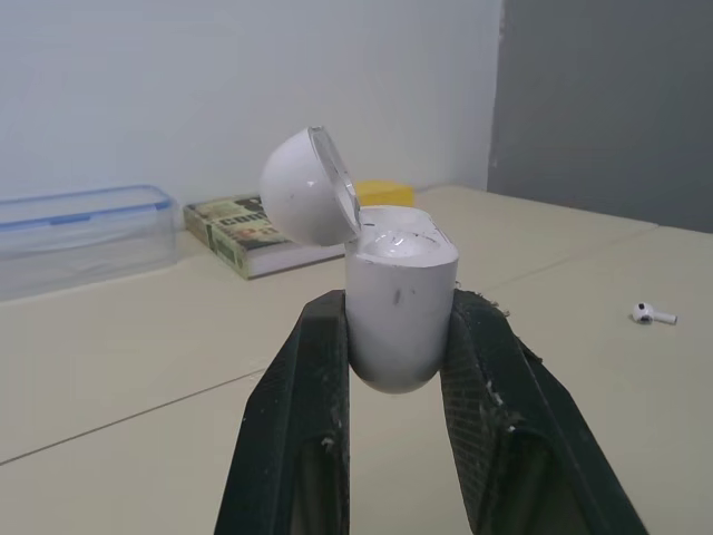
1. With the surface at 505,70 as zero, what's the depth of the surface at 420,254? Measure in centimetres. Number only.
-77.8
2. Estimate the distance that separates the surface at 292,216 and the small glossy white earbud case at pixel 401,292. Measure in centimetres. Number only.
2.2
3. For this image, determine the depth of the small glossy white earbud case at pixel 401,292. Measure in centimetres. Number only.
7.4
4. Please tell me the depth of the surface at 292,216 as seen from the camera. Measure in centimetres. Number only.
7.3
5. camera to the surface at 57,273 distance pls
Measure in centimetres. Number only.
42.4
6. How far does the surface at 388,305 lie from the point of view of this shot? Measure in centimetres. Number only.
7.5
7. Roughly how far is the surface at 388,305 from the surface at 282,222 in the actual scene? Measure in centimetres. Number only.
2.3
